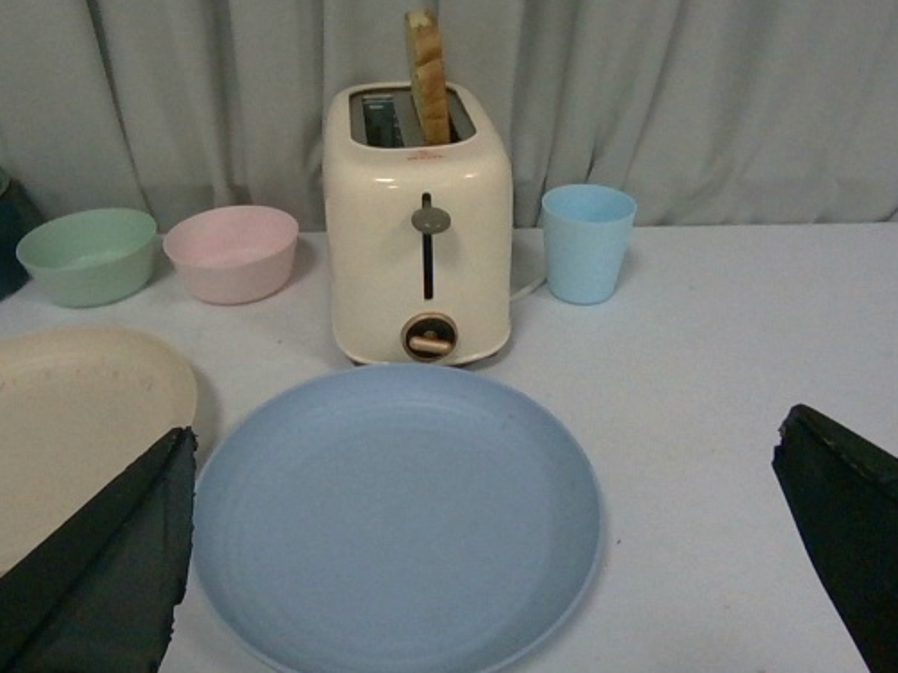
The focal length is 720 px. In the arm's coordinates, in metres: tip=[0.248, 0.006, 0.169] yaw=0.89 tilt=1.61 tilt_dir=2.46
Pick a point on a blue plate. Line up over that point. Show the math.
Blue plate: pixel (396, 518)
Spot straight below the gripper: below the image
Error right in the image ≈ -0.018 m
Error up in the image ≈ 0.217 m
Image right, in the arm's axes = (cos(yaw), sin(yaw)) = (cos(0.89), sin(0.89)) = (0.629, 0.777)
Image up, in the arm's axes = (-sin(yaw), cos(yaw)) = (-0.777, 0.629)
Move = error right × image right + error up × image up = -0.018 × (0.629, 0.777) + 0.217 × (-0.777, 0.629) = (-0.180, 0.123) m
New position = tip + move = (0.248, 0.006) + (-0.180, 0.123) = (0.068, 0.129) m
Length of the move = √((-0.180)² + 0.123²) = 0.218 m
Lined up to begin with (within 0.02 m)? 0.218 ≥ 0.02, so no
